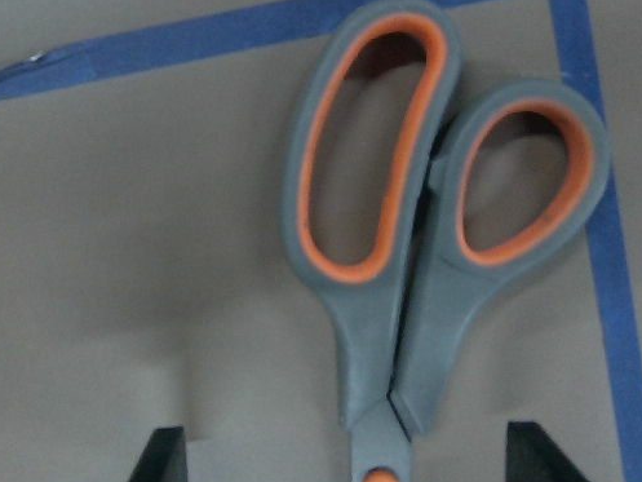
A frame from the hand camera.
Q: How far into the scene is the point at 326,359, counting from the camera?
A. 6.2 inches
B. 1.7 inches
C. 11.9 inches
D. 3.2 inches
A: A
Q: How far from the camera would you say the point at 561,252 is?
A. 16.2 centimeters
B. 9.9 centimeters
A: A
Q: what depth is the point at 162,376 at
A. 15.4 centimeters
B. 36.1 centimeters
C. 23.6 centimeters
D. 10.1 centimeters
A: A
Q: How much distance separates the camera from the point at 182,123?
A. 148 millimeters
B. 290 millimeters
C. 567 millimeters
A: A
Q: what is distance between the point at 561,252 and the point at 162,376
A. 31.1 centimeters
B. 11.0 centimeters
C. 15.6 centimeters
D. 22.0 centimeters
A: B
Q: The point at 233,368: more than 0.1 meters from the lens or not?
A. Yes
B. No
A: A
